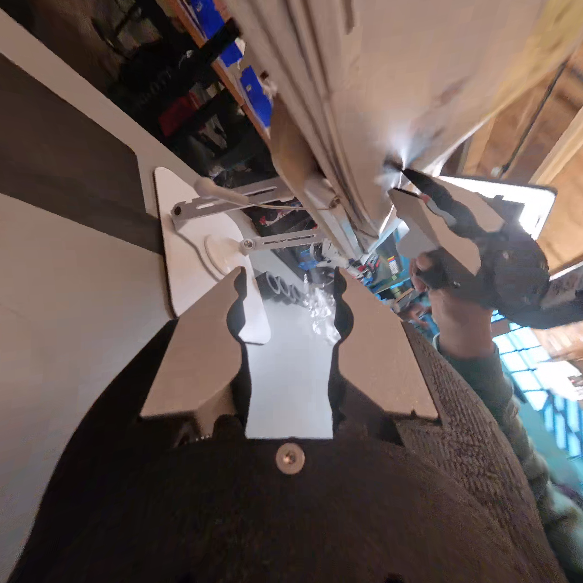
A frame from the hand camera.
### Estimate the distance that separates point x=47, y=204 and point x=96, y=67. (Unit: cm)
218.2

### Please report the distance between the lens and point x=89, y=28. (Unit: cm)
163.5

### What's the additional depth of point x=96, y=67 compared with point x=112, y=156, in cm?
128.6

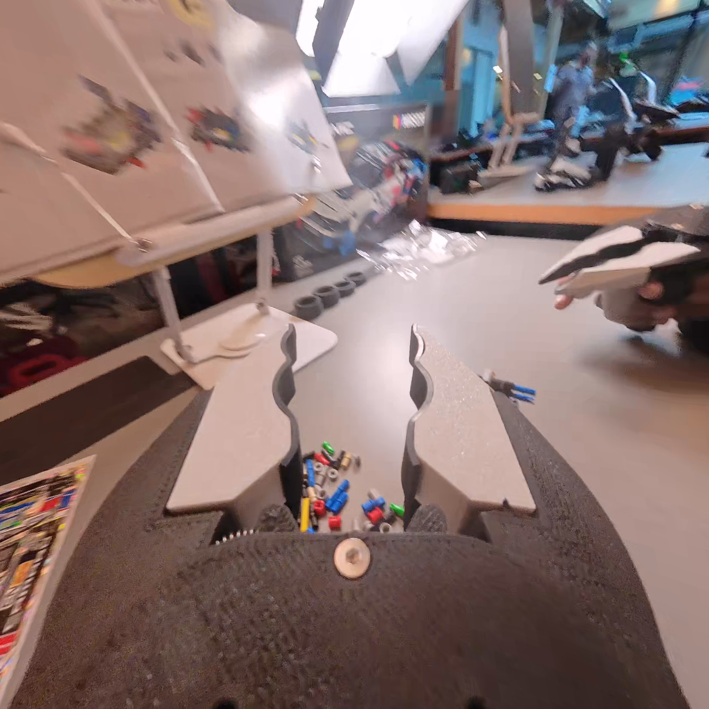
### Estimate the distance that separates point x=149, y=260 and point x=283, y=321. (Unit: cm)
21.7

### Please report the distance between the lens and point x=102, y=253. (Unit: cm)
22.6

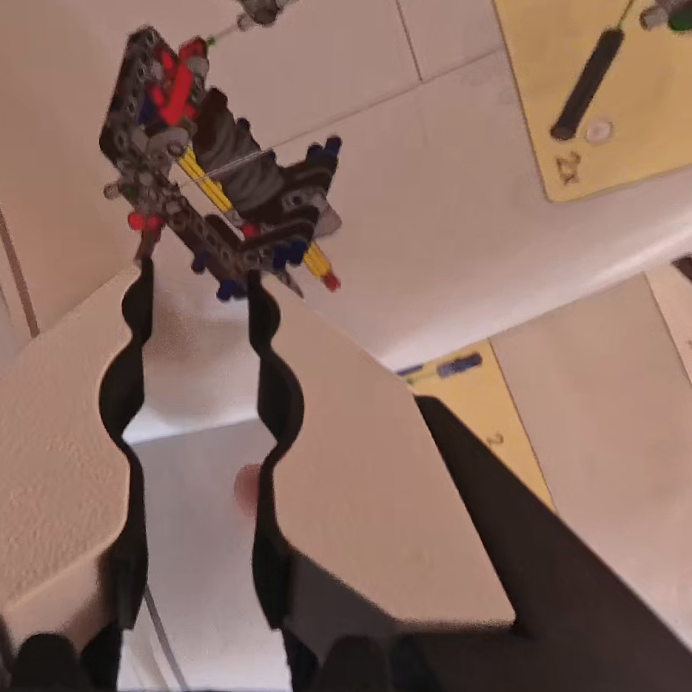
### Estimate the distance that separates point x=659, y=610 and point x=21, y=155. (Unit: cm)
20.5

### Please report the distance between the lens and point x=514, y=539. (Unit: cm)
7.9

